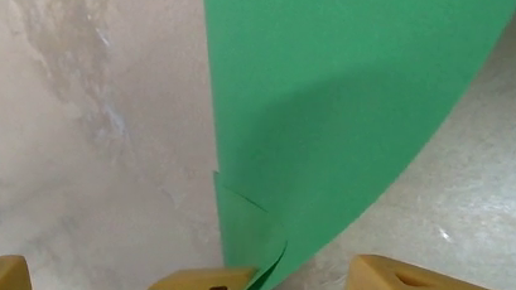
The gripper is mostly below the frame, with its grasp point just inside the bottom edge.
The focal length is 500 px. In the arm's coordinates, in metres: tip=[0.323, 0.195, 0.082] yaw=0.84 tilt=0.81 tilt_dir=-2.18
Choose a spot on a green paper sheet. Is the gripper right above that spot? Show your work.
Green paper sheet: pixel (348, 35)
Going straight down, the gripper lands at: (374, 131)
Gap right in the picture ≈ -0.011 m
Gap up in the picture ≈ 0.025 m
Picture right, in the arm's axes = (cos(yaw), sin(yaw)) = (cos(0.84), sin(0.84)) = (0.667, 0.745)
Picture up, in the arm's axes = (-sin(yaw), cos(yaw)) = (-0.745, 0.667)
Move = gap right × picture right + gap up × picture up = -0.011 × (0.667, 0.745) + 0.025 × (-0.745, 0.667) = (-0.026, 0.008) m
Goal = tip + move = (0.323, 0.195) + (-0.026, 0.008) = (0.297, 0.203) m
Length of the move = √((-0.026)² + 0.008²) = 0.027 m
Lined up (within 0.02 m)? 0.027 ≥ 0.02, so no
